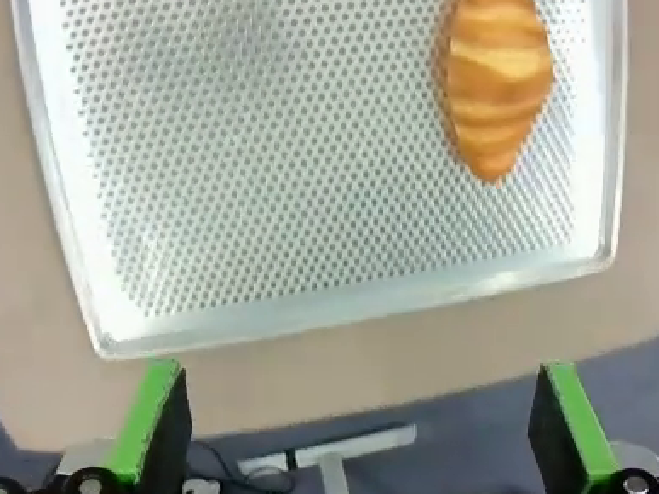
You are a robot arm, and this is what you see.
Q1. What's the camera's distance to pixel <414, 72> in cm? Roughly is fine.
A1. 39 cm

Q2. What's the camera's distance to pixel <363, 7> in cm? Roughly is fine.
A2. 37 cm

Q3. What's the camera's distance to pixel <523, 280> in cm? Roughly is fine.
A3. 46 cm

